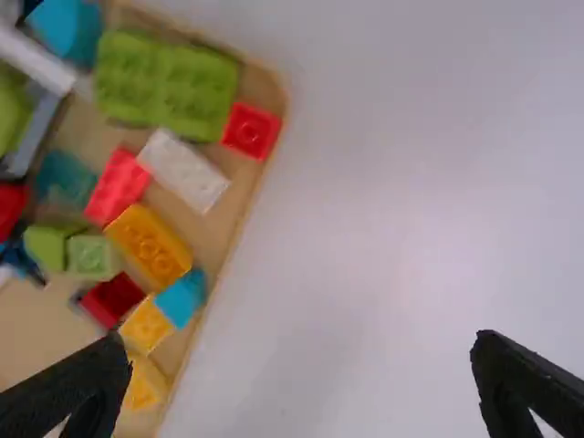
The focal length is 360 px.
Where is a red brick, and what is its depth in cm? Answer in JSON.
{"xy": [251, 130], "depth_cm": 24.3}
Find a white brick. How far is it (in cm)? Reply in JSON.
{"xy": [183, 170], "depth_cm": 26.2}
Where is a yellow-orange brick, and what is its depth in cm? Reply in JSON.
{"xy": [151, 245], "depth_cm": 27.0}
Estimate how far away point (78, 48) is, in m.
0.23
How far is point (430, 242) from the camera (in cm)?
27.6
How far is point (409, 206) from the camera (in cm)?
27.1
